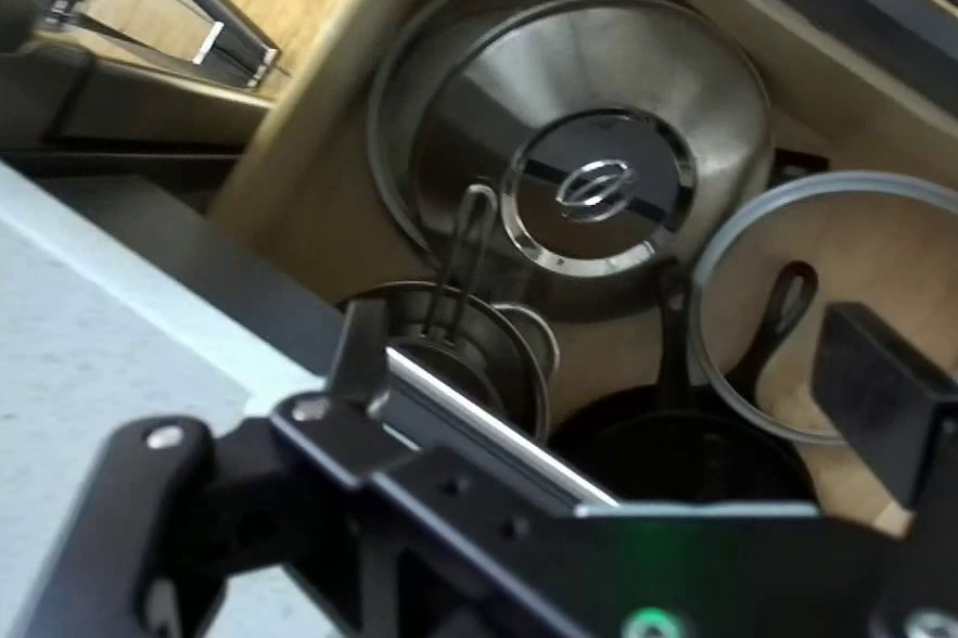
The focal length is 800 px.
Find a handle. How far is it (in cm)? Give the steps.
Location: (796, 281)
Endpoints: (741, 394), (807, 263)
Size in pixels = sqrt((807 - 741)^2 + (394 - 263)^2) = 147 px
Physical size ≈ 13.2 cm
Distance = focal length * physical size / size in pixels = 800 * 13.2 / 147 = 71.8 cm
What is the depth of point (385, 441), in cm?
10.7
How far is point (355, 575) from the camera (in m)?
0.104
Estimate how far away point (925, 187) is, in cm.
61.9
